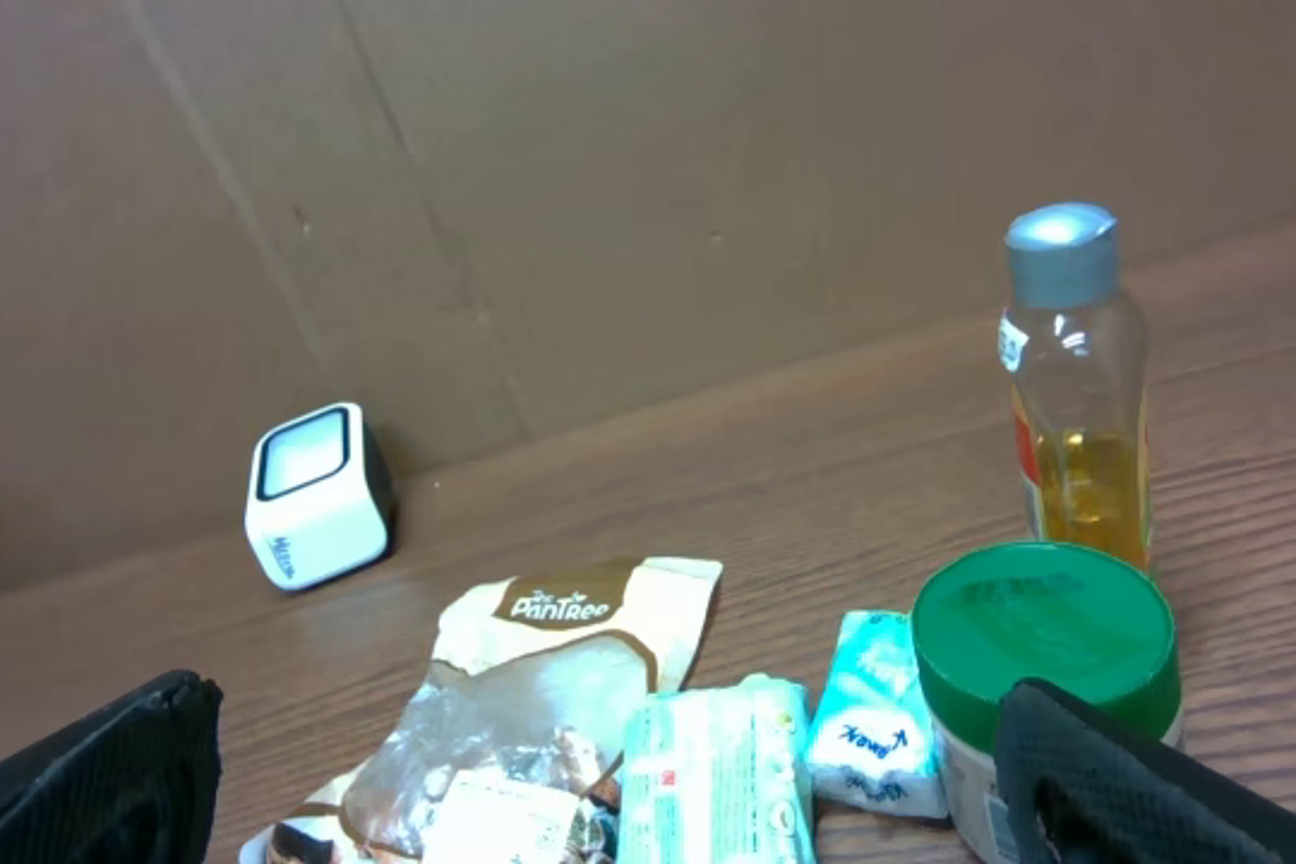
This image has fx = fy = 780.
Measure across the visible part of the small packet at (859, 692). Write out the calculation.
Physical span ~ 7.6 cm
Edges: (845, 616), (882, 811)
Span in pixels = sqrt((882 - 845)**2 + (811 - 616)**2) = 198 px
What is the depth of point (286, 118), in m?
0.56
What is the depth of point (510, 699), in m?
0.33
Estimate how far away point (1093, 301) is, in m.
0.24
